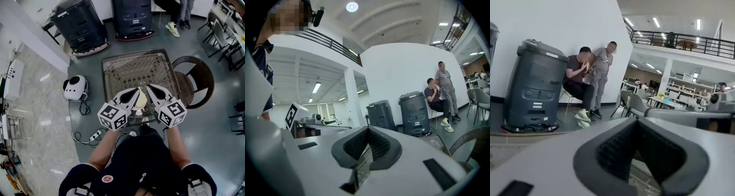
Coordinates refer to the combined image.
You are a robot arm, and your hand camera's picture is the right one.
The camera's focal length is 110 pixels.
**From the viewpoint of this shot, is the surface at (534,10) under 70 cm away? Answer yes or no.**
No.

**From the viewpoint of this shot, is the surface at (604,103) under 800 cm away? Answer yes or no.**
Yes.

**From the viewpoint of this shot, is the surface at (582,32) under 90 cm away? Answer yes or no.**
No.

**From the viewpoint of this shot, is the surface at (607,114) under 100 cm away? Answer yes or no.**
No.

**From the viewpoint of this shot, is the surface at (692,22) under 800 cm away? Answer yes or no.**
Yes.

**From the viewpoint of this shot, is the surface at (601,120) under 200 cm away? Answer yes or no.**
No.

